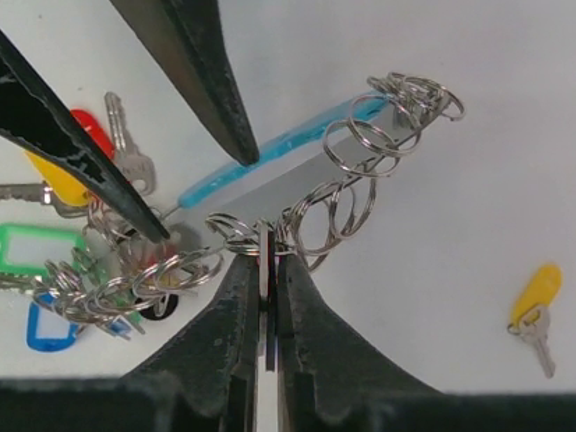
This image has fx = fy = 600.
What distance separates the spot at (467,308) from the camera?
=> Its depth is about 37.1 centimeters.
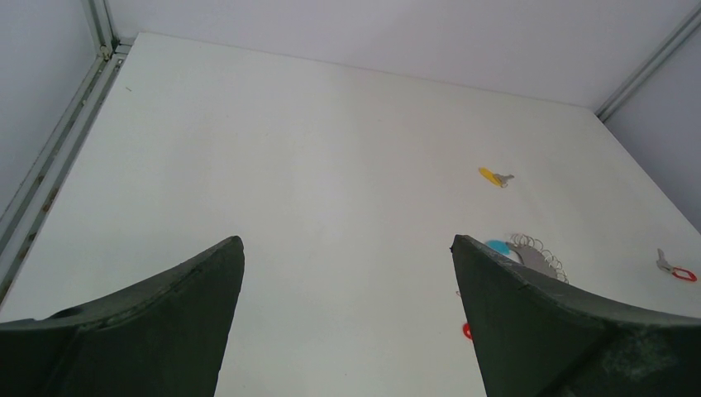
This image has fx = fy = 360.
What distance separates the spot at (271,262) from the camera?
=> Its depth is about 43.0 centimeters.
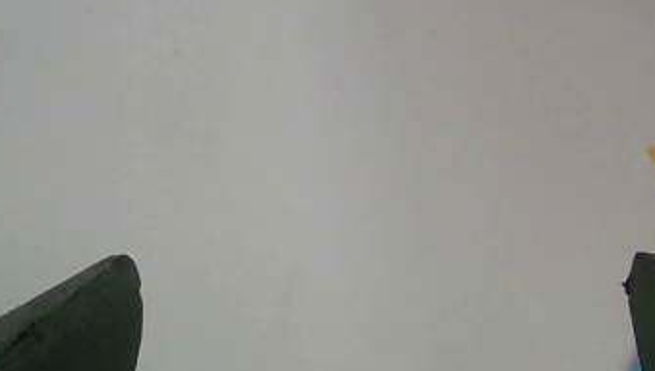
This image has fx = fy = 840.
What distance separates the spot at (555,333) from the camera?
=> Its depth is about 51.8 centimeters.
